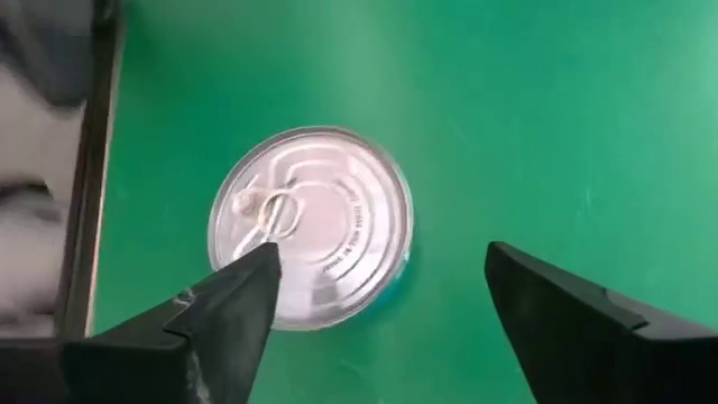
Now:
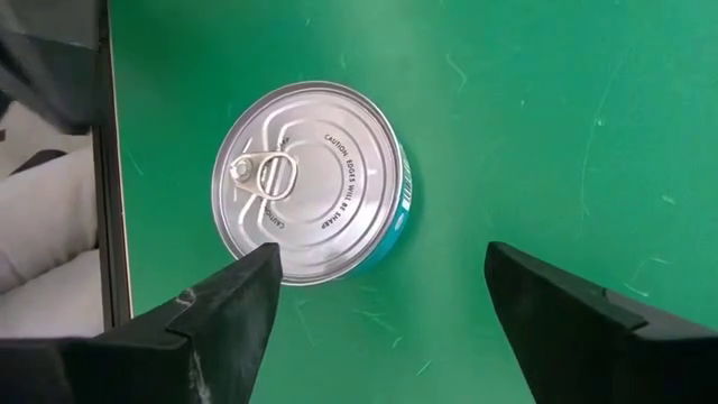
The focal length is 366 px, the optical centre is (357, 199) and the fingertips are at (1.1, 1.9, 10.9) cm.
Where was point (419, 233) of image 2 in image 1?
[412, 291]
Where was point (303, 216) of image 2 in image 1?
[304, 256]
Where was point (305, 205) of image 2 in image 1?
[307, 246]
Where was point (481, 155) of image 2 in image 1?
[480, 217]
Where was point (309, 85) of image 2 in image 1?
[320, 130]
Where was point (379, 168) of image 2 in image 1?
[386, 218]
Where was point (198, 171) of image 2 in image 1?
[192, 205]
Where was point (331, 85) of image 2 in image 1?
[344, 132]
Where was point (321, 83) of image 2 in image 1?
[333, 129]
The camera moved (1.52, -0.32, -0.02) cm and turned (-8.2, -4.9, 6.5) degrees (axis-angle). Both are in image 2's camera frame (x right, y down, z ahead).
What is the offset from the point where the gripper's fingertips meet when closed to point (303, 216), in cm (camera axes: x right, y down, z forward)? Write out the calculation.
Match in image 1: (304, 256)
Lens distortion: small
Corrected for the turn = (304, 256) rotated by (8.2, 4.9, -6.5) degrees = (340, 207)
Disparity in x = 340 - 303 = 37 px
Pixels from centre = 340 - 357 = -17 px
Depth = (focal length * move right - pixels from centre * move ahead) / disparity = (366 * 1.52 - (-17) * (-0.02)) / 37 = (556.32 - 0.34) / 37 = 555.98 / 37 = 15.0 cm
Right of the camera = (x - centre x) * depth / focal length = (303 - 357) * 15.0 / 366 = -2.2 cm
Down from the camera = (y - centre y) * depth / focal length = (216 - 199) * 15.0 / 366 = 0.7 cm
From the fingertips = (right, down, depth) - fingertips = (-2.2, 0.7, 15.0) - (1.1, 1.9, 10.9) = (-3.3, -1.2, 4.1) cm
If I closed now, would that point be between the fingertips? no
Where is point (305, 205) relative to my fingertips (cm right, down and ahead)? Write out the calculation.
Match in image 1: (307, 246)
Lens distortion: small
Corrected for the turn = (307, 246) rotated by (8.2, 4.9, -6.5) degrees = (341, 197)
Disparity in x = 341 - 305 = 36 px
Pixels from centre = 341 - 357 = -16 px
Depth = (focal length * move right - pixels from centre * move ahead) / disparity = (366 * 1.52 - (-16) * (-0.02)) / 36 = (556.32 - 0.32) / 36 = 556 / 36 = 15.4 cm
Right of the camera = (x - centre x) * depth / focal length = (305 - 357) * 15.4 / 366 = -2.2 cm
Down from the camera = (y - centre y) * depth / focal length = (205 - 199) * 15.4 / 366 = 0.3 cm
From the fingertips = (right, down, depth) - fingertips = (-2.2, 0.3, 15.4) - (1.1, 1.9, 10.9) = (-3.3, -1.6, 4.5) cm
If I closed now, would that point be between the fingertips? no
